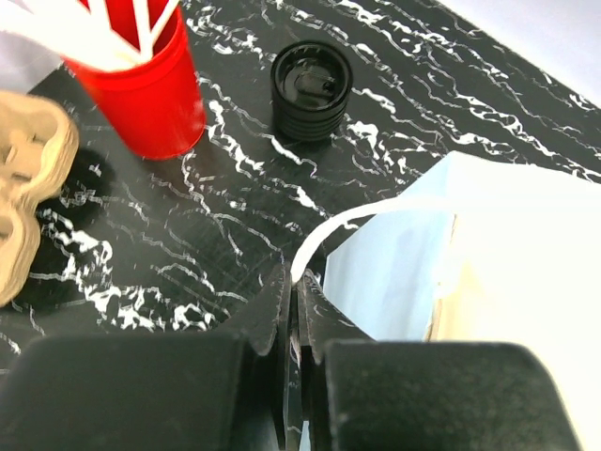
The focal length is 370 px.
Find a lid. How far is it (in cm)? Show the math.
Position in the image: (312, 75)
Endpoints: (271, 76), (351, 76)
Size in pixels = 351 − 271 = 80 px
Physical size ≈ 8.7 cm
Distance = focal length × physical size / size in pixels = 370 × 8.7 / 80 = 40.2 cm
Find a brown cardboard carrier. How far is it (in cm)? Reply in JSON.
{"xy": [38, 133], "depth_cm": 38.9}
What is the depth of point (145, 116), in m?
0.35
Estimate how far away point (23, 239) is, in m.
0.33
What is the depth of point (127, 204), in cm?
41.6
